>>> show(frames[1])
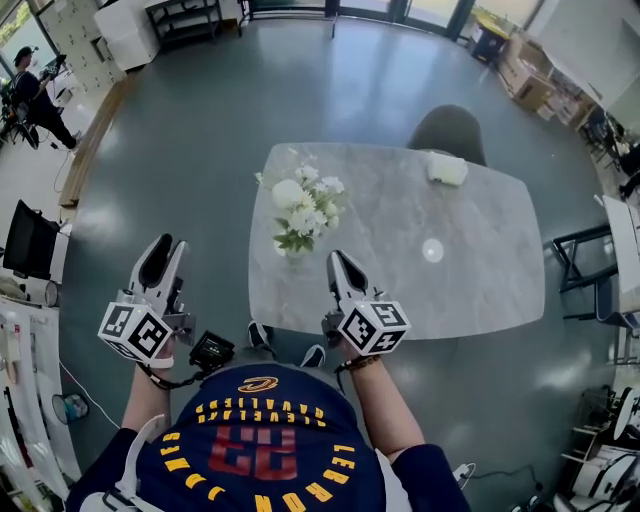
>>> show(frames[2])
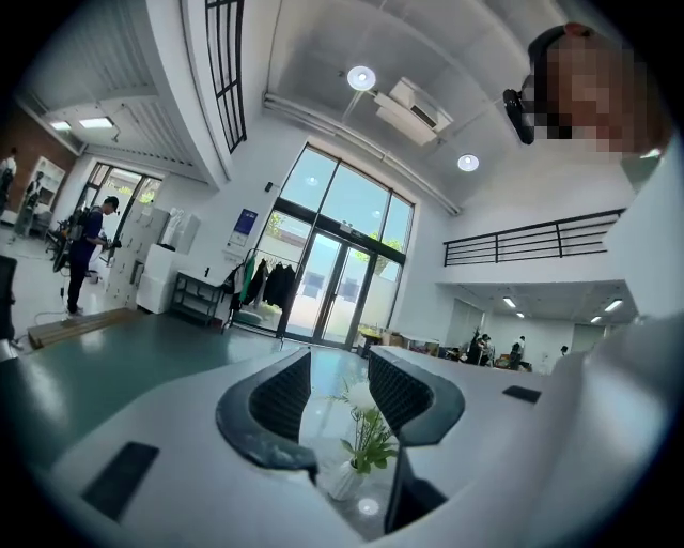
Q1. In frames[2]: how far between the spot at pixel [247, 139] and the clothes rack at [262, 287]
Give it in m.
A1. Estimated: 3.2 m.

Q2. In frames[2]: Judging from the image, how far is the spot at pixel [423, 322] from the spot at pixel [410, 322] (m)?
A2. Close to 0.5 m.

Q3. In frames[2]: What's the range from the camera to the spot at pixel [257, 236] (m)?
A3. I'd estimate 2.7 m.

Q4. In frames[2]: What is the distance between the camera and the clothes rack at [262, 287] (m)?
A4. It's about 2.5 m away.

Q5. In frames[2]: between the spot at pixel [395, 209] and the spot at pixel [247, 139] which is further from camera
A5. The spot at pixel [395, 209] is more distant.

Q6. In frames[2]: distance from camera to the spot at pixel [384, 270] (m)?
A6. It's roughly 4.1 m from the lens.

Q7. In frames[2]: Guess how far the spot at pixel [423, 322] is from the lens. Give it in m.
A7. Looks like 4.1 m.

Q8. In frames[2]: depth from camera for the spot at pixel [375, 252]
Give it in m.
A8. Roughly 3.9 m from the viewpoint.

